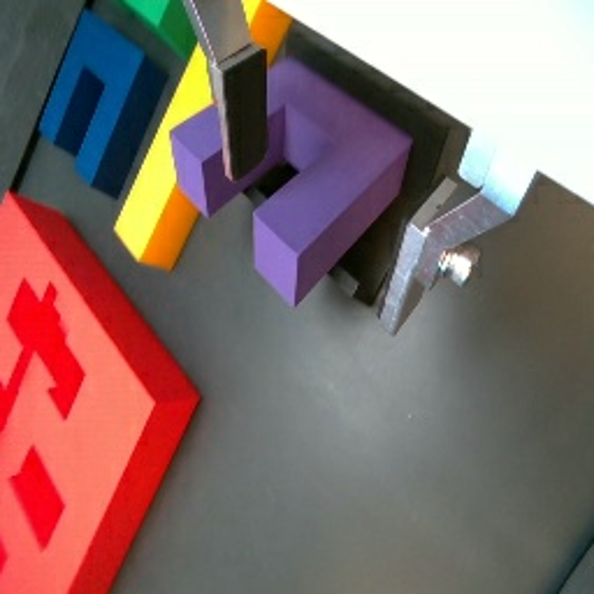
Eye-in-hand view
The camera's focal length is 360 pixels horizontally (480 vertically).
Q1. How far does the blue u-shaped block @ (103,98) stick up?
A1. 3.1 cm

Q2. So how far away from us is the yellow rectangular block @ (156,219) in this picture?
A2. 27.8 cm

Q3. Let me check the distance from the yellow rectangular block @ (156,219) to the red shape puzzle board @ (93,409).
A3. 11.5 cm

